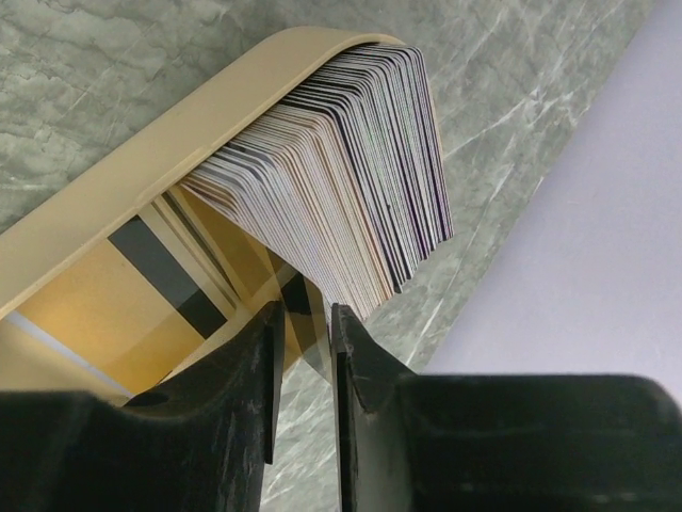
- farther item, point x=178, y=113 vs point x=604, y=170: Point x=604, y=170
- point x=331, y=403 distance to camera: 31.1 cm
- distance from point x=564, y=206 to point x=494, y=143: 15.3 cm
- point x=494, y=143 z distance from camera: 30.4 cm
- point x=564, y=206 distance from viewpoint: 41.7 cm
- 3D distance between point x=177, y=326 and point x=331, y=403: 15.9 cm
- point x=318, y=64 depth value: 13.7 cm
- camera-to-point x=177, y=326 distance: 18.1 cm
